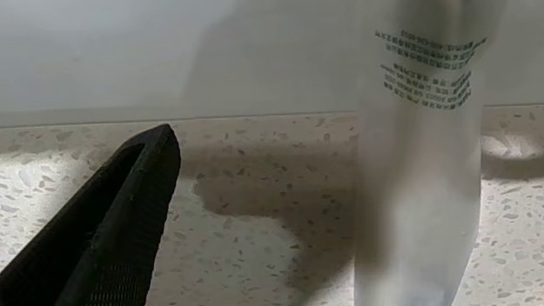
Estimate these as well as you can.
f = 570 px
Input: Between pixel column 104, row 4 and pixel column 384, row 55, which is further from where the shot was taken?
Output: pixel column 104, row 4
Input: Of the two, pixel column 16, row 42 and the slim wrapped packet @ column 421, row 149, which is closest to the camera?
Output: slim wrapped packet @ column 421, row 149
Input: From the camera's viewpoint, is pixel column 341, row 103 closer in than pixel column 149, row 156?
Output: nope
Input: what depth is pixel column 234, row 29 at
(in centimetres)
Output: 20
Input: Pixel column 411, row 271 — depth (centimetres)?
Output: 17
